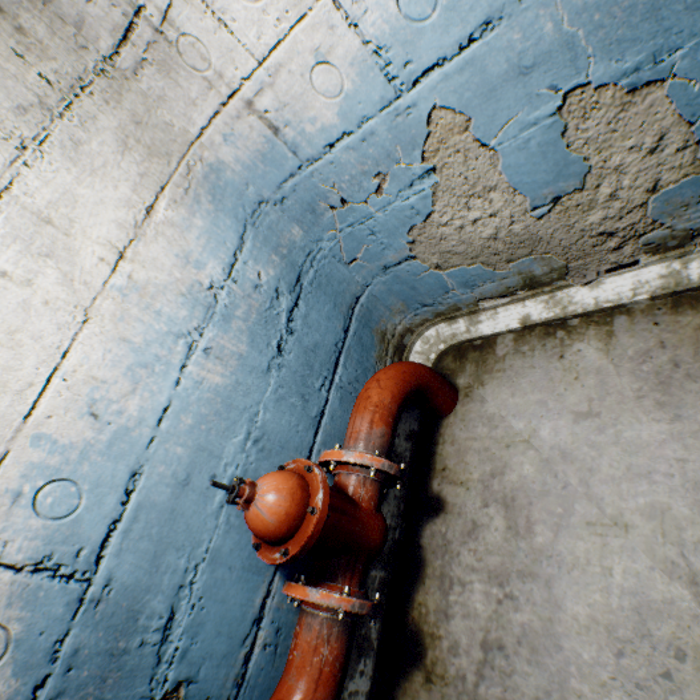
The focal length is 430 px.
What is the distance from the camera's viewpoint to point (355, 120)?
1.55 meters

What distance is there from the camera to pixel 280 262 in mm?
1972

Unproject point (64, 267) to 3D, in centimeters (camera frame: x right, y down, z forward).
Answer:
(-87, -25, 137)

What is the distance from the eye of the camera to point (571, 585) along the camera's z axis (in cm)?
144

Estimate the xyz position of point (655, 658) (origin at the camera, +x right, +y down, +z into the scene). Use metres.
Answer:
(0.94, 0.95, 1.19)

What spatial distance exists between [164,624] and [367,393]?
43.7 inches

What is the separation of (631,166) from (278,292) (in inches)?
55.3

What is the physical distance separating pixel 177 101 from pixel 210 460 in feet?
4.31

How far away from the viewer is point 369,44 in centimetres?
134

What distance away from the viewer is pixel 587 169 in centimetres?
147

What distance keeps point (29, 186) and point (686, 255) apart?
7.52 ft

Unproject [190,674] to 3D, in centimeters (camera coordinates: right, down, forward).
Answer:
(-52, 107, 136)

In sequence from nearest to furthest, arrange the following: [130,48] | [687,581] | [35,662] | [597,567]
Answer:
[35,662] → [687,581] → [597,567] → [130,48]

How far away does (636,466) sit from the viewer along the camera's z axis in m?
1.49

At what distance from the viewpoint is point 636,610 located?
1.28m

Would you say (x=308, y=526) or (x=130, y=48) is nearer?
(x=308, y=526)

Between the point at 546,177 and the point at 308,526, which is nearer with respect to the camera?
the point at 308,526

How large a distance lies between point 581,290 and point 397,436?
44.9 inches

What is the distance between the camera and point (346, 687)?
172cm

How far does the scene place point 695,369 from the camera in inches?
60.1

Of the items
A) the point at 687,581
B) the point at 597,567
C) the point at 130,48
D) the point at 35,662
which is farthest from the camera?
the point at 130,48

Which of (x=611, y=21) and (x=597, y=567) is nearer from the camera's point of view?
(x=611, y=21)

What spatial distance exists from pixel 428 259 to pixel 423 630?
65.5 inches
